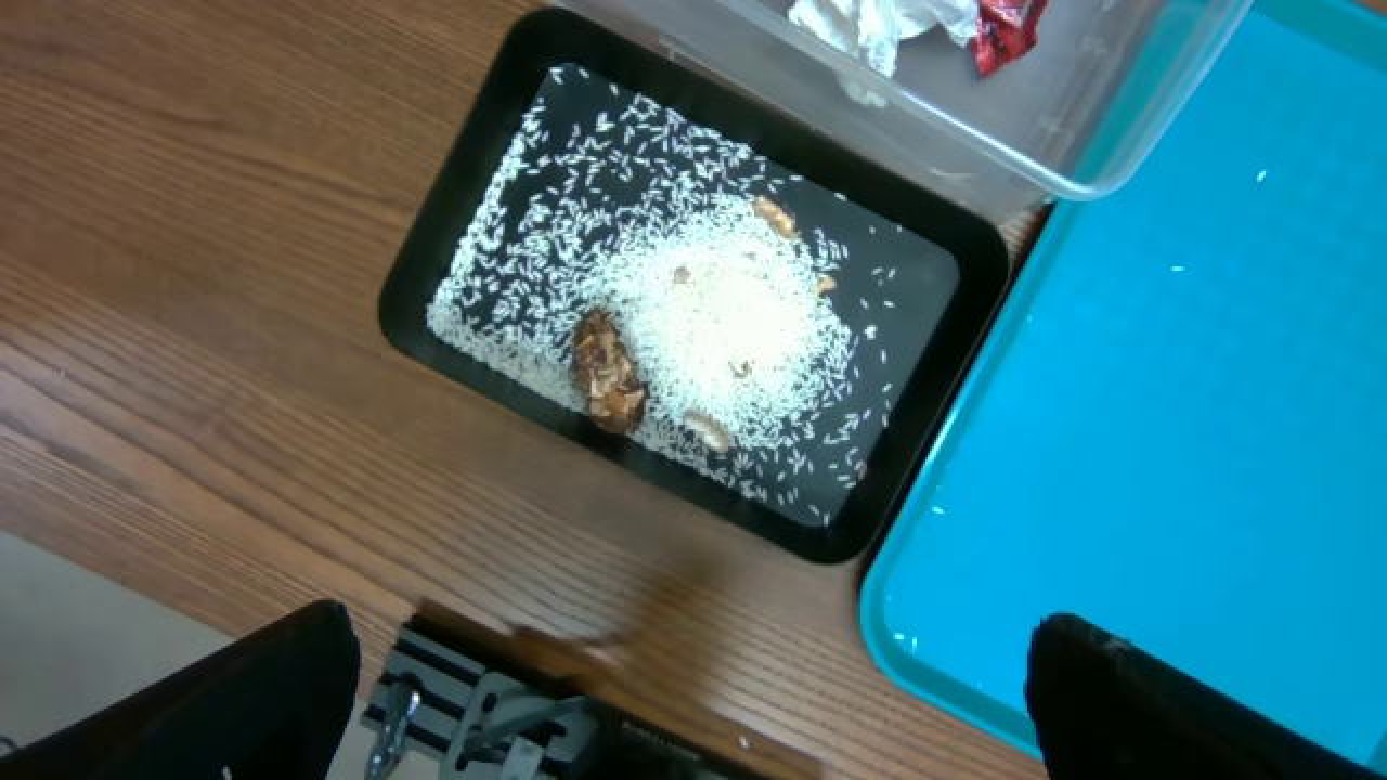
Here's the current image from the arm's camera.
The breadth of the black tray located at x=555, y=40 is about 19.6 centimeters.
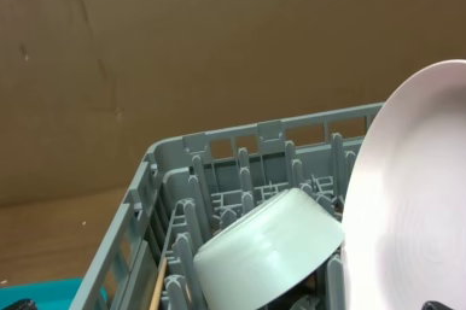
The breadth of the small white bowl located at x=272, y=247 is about 5.3 centimeters.
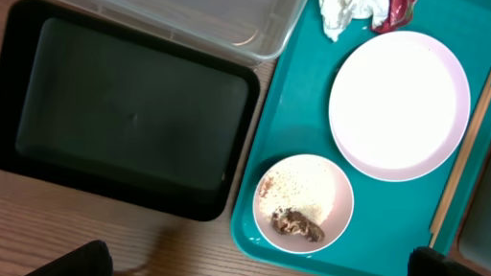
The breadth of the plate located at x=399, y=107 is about 18.3 centimeters.
